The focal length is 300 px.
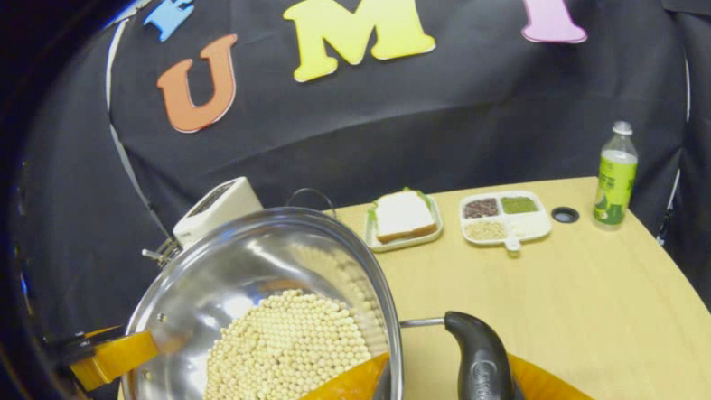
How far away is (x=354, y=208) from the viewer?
68.4 cm

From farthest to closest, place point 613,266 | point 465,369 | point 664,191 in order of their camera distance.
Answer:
point 664,191 → point 613,266 → point 465,369

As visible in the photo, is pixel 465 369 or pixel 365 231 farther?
pixel 365 231

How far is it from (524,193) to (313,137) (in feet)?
1.765

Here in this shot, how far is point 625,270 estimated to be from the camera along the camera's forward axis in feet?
0.887

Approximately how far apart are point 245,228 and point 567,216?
50.7cm

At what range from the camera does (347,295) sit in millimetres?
210

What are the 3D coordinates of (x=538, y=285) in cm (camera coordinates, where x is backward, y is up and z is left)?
(-32.0, -12.8, -24.4)

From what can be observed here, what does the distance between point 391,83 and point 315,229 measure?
0.577 metres

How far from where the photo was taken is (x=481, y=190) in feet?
1.950

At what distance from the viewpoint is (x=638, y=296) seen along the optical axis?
22.4 cm

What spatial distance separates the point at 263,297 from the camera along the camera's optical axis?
0.257m

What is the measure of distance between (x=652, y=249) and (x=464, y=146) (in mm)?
510

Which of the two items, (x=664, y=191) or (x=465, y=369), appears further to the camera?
(x=664, y=191)

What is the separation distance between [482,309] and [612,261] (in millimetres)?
225

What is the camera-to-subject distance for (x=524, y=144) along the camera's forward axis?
64.1cm

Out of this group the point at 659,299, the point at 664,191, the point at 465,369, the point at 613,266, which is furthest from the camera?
the point at 664,191

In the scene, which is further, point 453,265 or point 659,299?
point 453,265

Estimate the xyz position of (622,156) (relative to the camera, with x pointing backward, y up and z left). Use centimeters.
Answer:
(-29.5, 9.7, -38.1)

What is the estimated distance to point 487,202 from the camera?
20.58 inches

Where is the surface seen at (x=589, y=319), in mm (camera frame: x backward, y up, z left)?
(-237, -158, -274)

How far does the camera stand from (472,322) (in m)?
0.110

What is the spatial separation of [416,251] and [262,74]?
2.187ft
